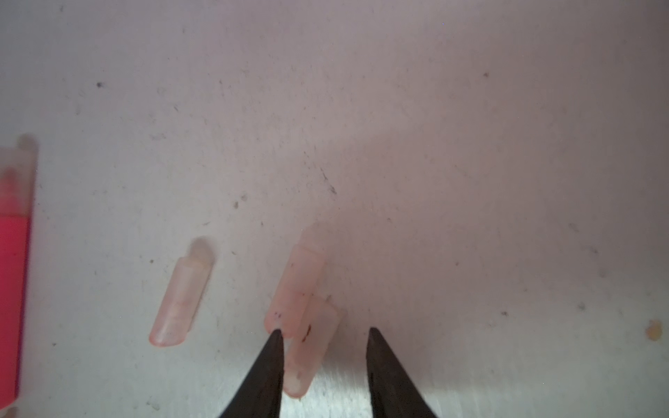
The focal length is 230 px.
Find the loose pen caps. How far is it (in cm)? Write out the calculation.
Pixel: (181, 300)
Edges: (167, 287), (201, 299)
Size in pixels = sqrt((201 - 167)^2 + (299 - 287)^2) = 36 px
True size ≈ 1.9 cm
Depth = focal length * true size / size in pixels = 230 * 1.9 / 36 = 12.1 cm
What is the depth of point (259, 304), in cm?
11.4
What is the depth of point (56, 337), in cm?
12.6
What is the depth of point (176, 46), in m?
0.13
